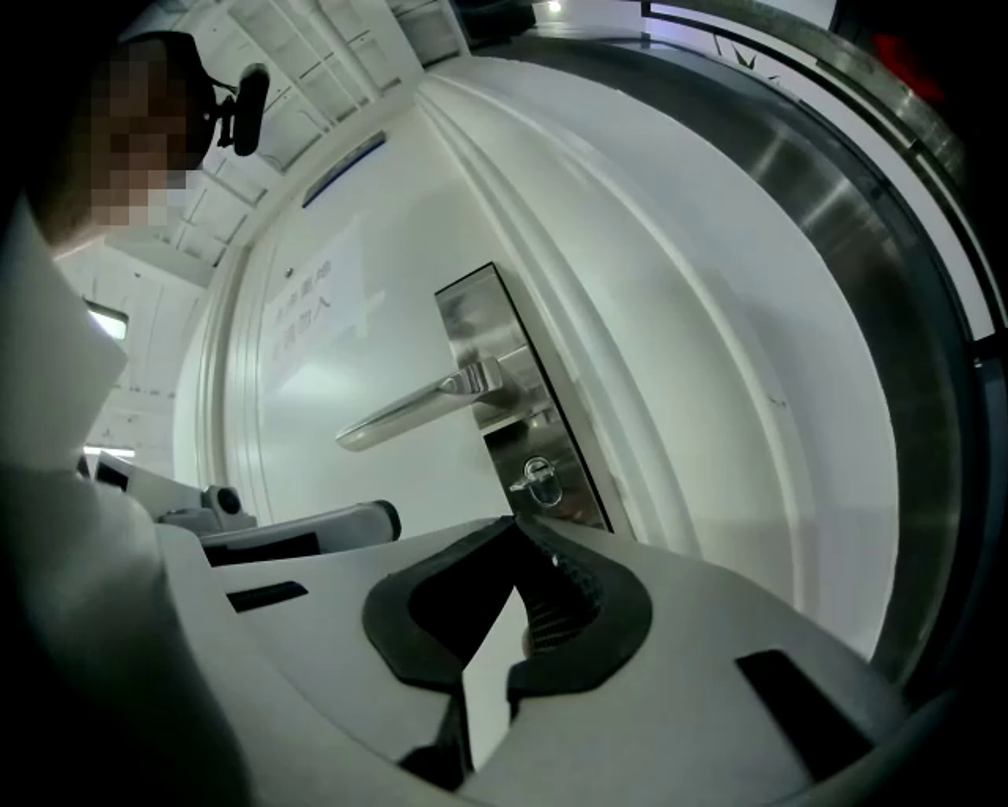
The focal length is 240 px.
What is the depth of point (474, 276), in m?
0.215
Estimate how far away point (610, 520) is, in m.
0.156
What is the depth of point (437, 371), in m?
0.220
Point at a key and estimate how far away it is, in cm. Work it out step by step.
Position in the image: (541, 479)
Edges: (522, 472), (561, 490)
Size in pixels = sqrt((561 - 522)^2 + (490 - 472)^2) = 43 px
True size ≈ 3.1 cm
Distance = focal length * true size / size in pixels = 240 * 3.1 / 43 = 17.3 cm
